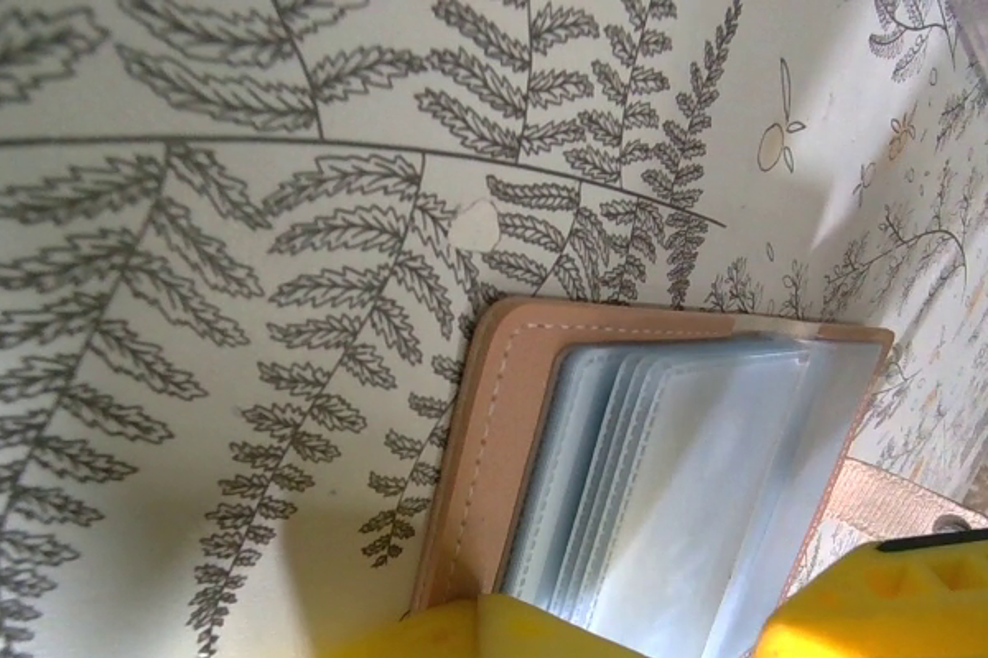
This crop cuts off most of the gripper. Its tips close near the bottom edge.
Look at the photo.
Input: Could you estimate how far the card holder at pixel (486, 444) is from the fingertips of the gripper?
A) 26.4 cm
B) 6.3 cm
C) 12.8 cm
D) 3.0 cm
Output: D) 3.0 cm
